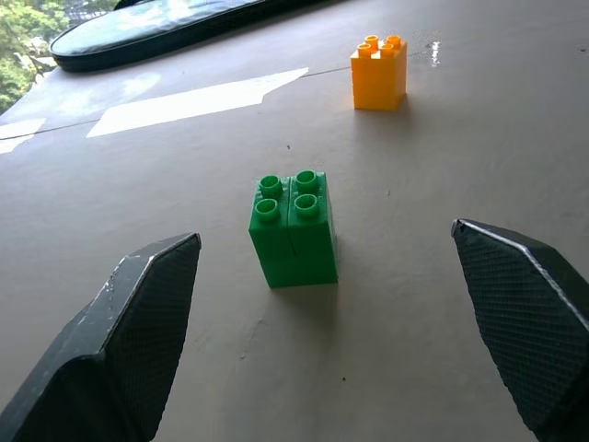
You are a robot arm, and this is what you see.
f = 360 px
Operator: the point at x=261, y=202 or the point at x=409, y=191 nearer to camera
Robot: The point at x=261, y=202.
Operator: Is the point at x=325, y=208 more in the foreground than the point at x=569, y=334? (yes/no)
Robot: No.
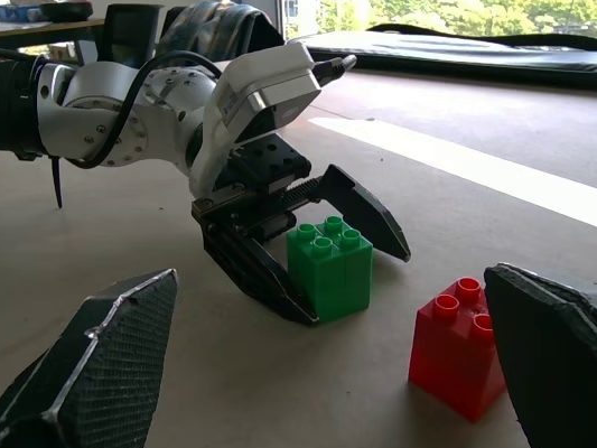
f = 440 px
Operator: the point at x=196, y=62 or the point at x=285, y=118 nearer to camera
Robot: The point at x=285, y=118.
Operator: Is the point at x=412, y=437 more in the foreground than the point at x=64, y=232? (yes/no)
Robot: Yes.
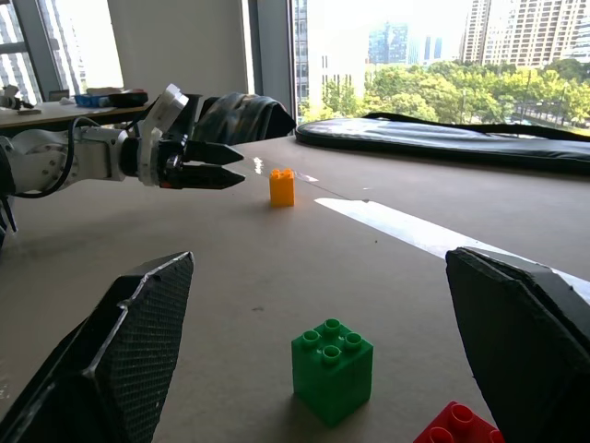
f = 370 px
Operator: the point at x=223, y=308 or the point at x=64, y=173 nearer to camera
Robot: The point at x=223, y=308.
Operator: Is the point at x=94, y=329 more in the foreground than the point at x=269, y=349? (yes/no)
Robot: Yes.
